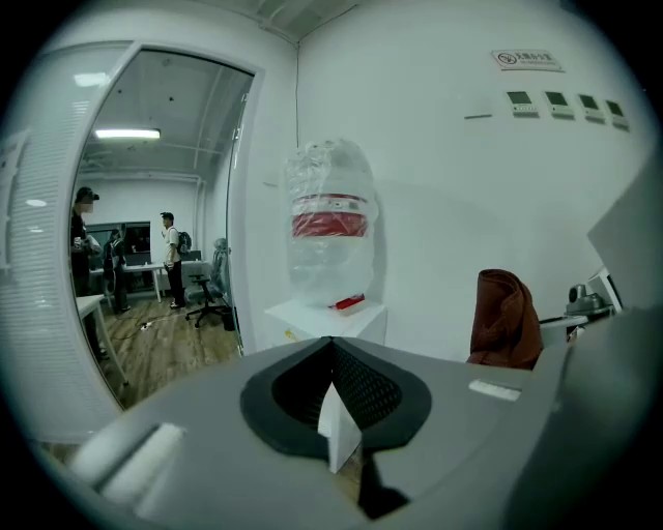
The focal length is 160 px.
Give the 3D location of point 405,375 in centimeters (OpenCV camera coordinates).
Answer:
(3.3, 5.3, 5.9)

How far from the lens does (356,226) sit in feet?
1.169

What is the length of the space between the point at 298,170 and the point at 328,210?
13.4 cm

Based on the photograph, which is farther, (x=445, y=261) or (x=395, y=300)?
(x=395, y=300)

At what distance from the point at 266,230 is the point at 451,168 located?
83.0 cm

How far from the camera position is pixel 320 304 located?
15.28 inches

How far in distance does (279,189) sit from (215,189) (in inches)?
123.22

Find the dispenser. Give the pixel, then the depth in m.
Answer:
(326, 322), 0.368 m

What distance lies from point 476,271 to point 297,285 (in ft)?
1.526

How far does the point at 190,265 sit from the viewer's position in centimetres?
272.8

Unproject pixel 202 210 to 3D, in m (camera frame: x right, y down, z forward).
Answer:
(-3.176, -1.255, 3.049)

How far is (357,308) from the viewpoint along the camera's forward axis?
427 millimetres

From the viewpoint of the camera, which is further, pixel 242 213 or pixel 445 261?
pixel 242 213

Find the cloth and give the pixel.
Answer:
(505, 316)

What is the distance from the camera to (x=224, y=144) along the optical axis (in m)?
2.245

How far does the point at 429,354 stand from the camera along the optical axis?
1.350 ft

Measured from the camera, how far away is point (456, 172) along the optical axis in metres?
0.327

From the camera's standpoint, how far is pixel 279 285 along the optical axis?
81.2 centimetres

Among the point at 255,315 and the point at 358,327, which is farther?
the point at 255,315
